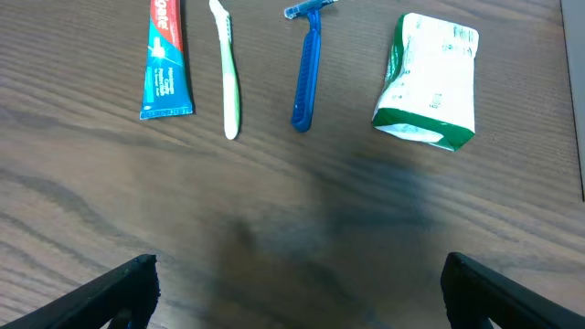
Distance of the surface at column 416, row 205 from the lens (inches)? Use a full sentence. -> The range from the camera to the surface at column 416, row 205 is 7.0 inches.
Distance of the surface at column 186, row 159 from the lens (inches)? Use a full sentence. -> The range from the camera to the surface at column 186, row 159 is 7.5 inches.
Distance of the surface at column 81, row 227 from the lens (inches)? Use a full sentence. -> The range from the camera to the surface at column 81, row 227 is 6.9 inches.
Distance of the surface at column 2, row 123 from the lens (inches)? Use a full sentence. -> The range from the camera to the surface at column 2, row 123 is 8.0 inches.
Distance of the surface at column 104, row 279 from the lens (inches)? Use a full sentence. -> The range from the camera to the surface at column 104, row 279 is 2.9 inches.
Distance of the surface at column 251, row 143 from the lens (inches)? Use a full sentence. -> The range from the camera to the surface at column 251, row 143 is 7.7 inches.
